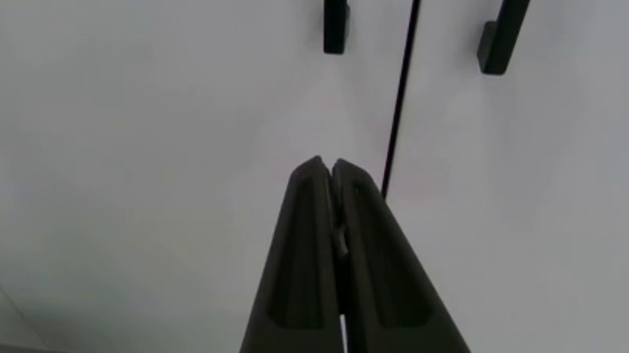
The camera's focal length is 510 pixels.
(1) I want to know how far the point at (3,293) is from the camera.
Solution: about 51.5 cm
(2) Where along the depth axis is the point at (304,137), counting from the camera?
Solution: about 29.0 cm
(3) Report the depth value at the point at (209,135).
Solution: about 29.9 cm
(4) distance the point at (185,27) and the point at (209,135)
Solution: about 7.2 cm
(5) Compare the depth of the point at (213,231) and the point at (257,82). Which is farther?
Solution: the point at (213,231)
